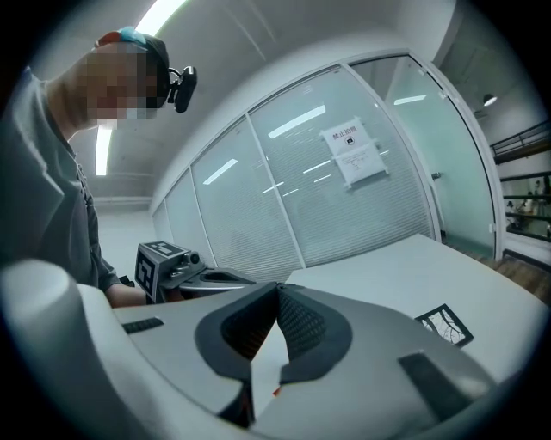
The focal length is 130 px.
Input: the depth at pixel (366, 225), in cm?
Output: 83.2 centimetres
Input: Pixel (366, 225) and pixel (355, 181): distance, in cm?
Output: 33.0 centimetres
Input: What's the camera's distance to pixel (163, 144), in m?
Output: 2.013 metres
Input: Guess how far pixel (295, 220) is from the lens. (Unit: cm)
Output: 105.0 centimetres
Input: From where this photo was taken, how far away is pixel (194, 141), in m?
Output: 1.555 metres
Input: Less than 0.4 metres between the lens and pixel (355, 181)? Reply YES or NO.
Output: NO
